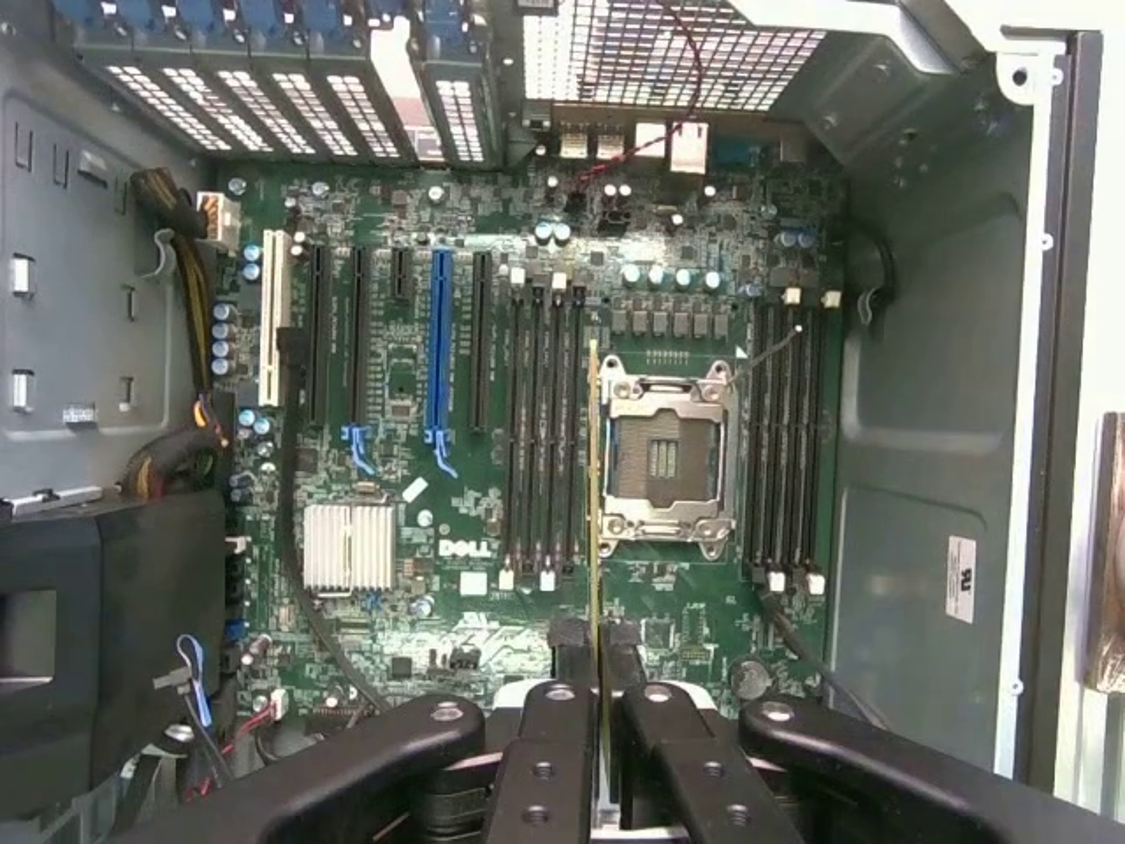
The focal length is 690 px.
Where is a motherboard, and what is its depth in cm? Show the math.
Pixel: (466, 303)
Edges: (238, 433), (834, 430)
Apparent size = √((834 - 238)² + (433 - 430)²) = 596 px
True size ≈ 30.2 cm
Distance = focal length · true size / apparent size = 690 · 30.2 / 596 = 35.0 cm
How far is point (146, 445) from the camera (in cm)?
28.5
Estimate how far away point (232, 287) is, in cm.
34.9
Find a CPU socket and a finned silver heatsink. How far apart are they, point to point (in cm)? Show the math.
CPU socket: at (670, 456), depth ≈ 35.5 cm
Finned silver heatsink: at (348, 537), depth ≈ 34.8 cm
Gap in the image plane ≈ 16.8 cm
Depth gap = 35.5 - 34.8 = 0.7 cm
Straight-line distance = √(gap in the image plane² + depth gap²) = √(16.8² + 0.7²) = 16.8 cm
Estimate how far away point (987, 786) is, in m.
0.081
